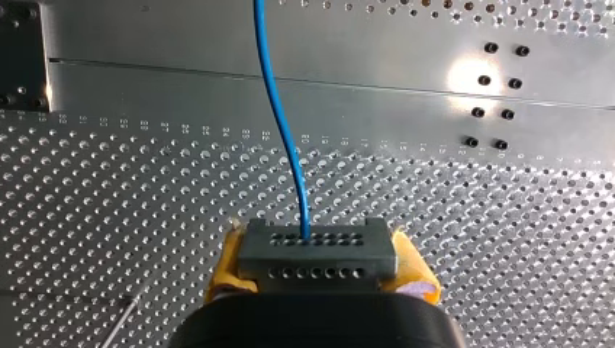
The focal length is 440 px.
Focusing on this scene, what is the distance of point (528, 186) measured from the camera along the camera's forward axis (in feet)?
1.50

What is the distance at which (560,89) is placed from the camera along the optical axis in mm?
425

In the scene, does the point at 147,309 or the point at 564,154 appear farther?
the point at 147,309

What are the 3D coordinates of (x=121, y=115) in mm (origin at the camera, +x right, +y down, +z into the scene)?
(-185, -70, 430)

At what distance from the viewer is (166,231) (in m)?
0.47

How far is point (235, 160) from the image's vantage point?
1.460ft

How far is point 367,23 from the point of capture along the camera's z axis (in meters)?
0.41

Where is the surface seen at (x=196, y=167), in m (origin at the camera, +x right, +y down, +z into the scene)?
(-0.115, -0.019, 0.447)

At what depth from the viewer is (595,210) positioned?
0.47 meters

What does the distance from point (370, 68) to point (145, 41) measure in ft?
0.70

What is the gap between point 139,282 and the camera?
1.608 ft

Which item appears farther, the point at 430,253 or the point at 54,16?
the point at 430,253

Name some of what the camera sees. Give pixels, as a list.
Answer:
- grey perforated connector block (316, 250)

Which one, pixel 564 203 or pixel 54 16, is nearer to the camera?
pixel 54 16

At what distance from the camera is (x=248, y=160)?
0.45 metres

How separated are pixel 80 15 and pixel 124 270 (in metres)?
0.26

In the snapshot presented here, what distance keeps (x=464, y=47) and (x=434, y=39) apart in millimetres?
30

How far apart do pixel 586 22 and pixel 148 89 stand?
41.7 cm
